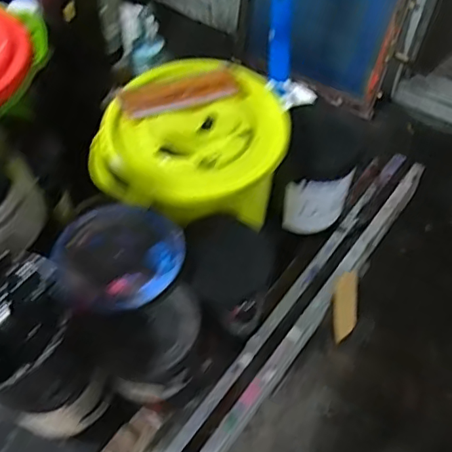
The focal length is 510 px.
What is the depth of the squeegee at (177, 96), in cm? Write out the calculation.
Edge pixels: (120, 106), (236, 81)
True size ≈ 14.3 cm
Size in the image = √((236 - 120)² + (106 - 81)²) = 119 px
Distance from the camera = focal length × true size / size in the image = 510 × 14.3 / 119 = 61.3 cm
